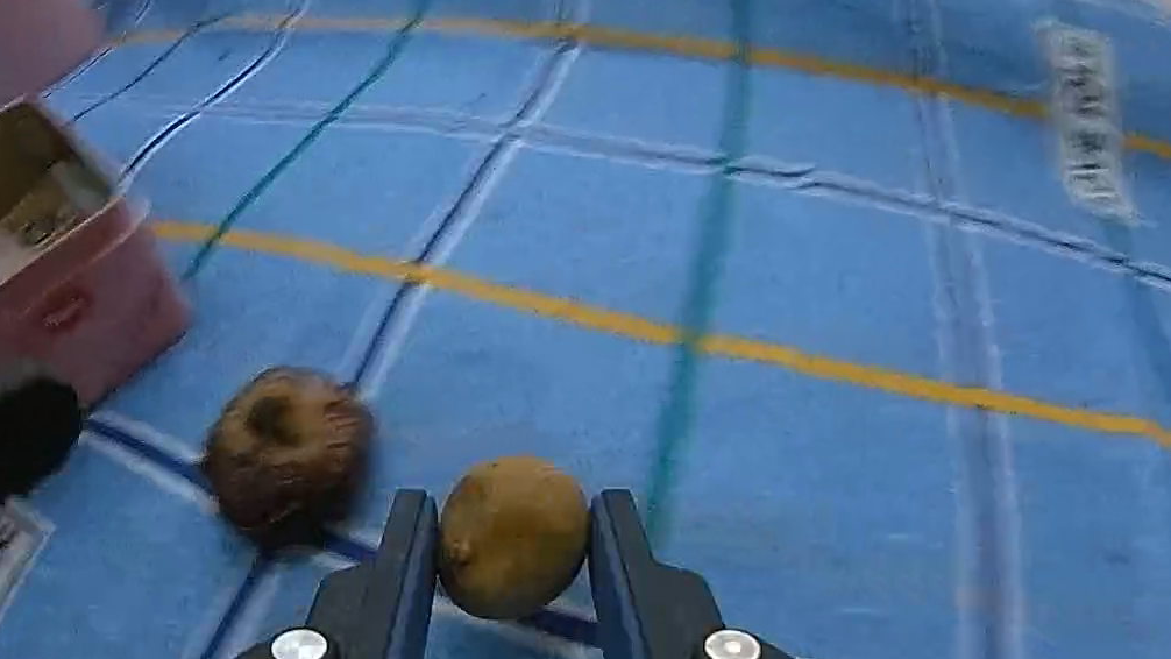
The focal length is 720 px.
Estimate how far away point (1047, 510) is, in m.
0.124
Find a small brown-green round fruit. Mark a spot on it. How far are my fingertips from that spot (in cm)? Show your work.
Where the fingertips would meet: pixel (512, 523), depth ~ 12.9 cm
Small brown-green round fruit: pixel (513, 525), depth ~ 10.9 cm
Ahead = object depth - fingertip depth = 10.9 - 12.9 = -2.0 cm
Right of the fingertips ~ 0.0 cm
Down from the fingertips ~ -0.5 cm
Straight-line distance = sqrt(ahead**2 + right**2 + down**2) = sqrt((-2.0)**2 + 0.0**2 + (-0.5)**2) = 2.1 cm
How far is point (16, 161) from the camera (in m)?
0.253
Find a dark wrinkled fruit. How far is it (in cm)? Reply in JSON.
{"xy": [288, 452], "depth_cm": 13.7}
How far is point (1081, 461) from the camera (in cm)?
13.0
